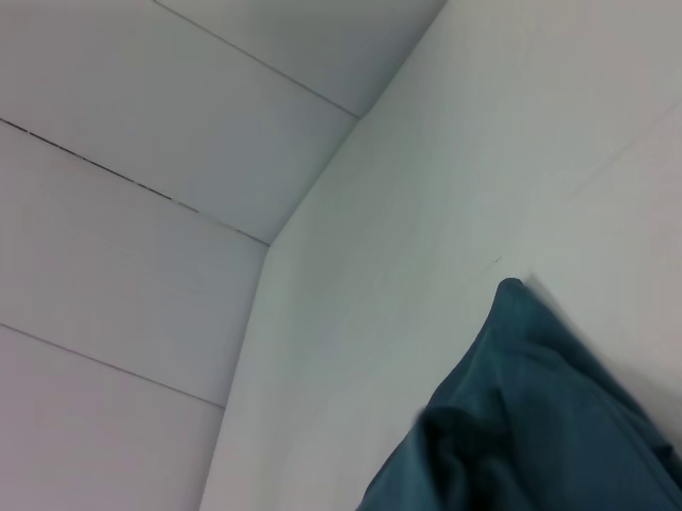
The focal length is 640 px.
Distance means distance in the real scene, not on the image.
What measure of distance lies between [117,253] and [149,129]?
0.774 ft

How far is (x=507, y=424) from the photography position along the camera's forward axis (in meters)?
0.381

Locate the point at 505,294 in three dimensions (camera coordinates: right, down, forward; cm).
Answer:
(11.2, 2.6, 45.7)

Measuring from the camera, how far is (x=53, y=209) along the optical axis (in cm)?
118.0

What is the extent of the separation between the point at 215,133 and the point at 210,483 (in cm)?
60.0

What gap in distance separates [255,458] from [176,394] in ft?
1.020

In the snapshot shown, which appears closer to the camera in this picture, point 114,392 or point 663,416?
point 663,416

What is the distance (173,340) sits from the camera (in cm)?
116.0

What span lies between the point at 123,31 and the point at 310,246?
45.4 centimetres

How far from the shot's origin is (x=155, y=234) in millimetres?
1257

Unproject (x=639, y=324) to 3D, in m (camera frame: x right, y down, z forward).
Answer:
(0.154, 0.035, 0.343)

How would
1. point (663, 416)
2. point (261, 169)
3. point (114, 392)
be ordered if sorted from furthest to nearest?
point (261, 169) > point (114, 392) > point (663, 416)

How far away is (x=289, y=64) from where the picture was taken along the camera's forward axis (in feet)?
3.447

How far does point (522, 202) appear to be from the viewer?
50.7cm

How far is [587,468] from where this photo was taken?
31.6cm

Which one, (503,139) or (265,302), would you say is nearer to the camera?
(503,139)

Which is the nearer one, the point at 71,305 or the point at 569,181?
the point at 569,181

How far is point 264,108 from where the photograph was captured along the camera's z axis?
44.09 inches

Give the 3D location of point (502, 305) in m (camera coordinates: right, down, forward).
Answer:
(0.108, 0.033, 0.452)

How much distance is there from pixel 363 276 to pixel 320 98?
0.445 meters

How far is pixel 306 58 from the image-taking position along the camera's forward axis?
3.408 ft

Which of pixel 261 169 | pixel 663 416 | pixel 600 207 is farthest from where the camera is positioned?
pixel 261 169

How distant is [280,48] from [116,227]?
1.544 ft
